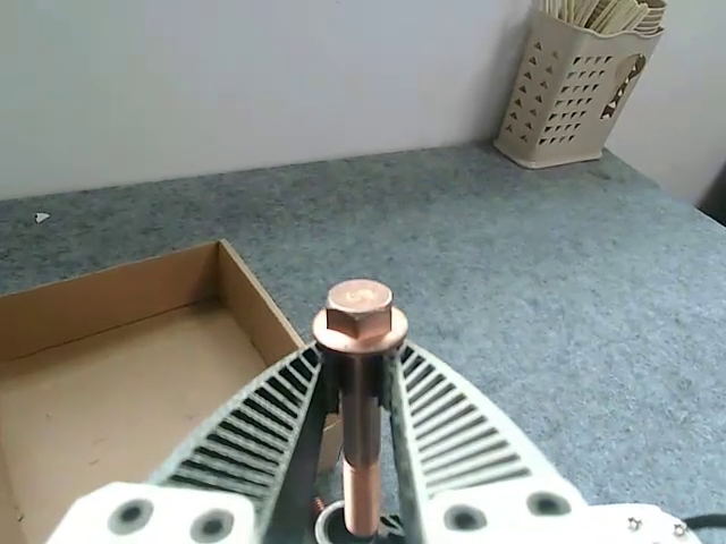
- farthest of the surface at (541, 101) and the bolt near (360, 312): The surface at (541, 101)
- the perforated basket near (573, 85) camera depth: 57.4 centimeters
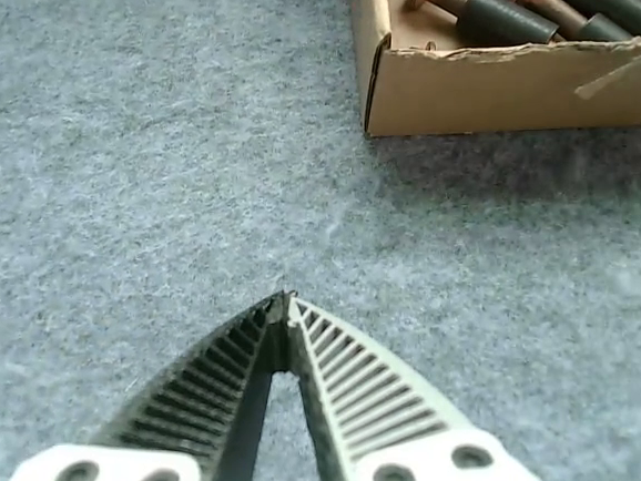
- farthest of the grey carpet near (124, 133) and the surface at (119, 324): The grey carpet near (124, 133)
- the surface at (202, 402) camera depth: 9.2 centimeters
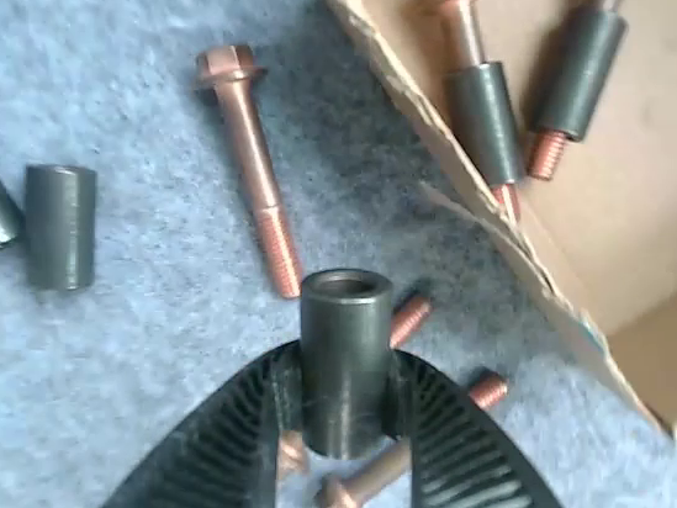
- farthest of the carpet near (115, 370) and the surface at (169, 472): The carpet near (115, 370)
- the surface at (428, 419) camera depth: 9.9 centimeters
